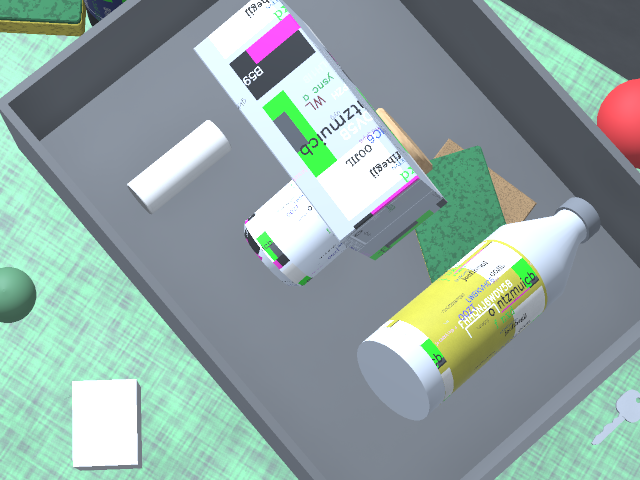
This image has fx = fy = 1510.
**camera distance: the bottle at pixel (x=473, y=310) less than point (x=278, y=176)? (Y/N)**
Y

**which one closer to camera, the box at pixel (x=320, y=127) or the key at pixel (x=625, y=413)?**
box

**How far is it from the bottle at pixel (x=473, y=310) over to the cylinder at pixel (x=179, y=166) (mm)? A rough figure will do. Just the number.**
257

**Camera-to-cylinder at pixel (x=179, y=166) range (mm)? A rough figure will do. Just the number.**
1091

